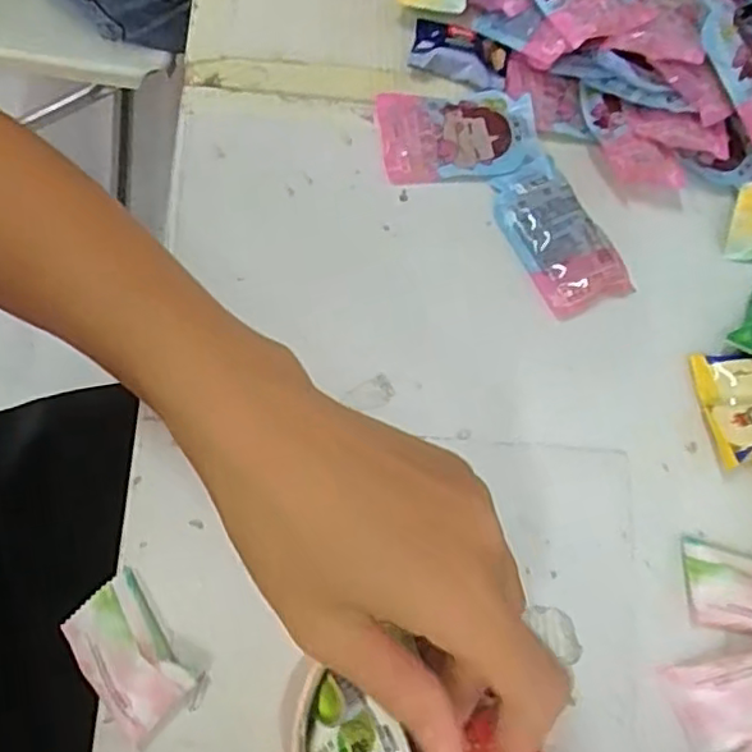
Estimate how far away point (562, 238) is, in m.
0.373
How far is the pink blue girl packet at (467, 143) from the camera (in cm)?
39.2
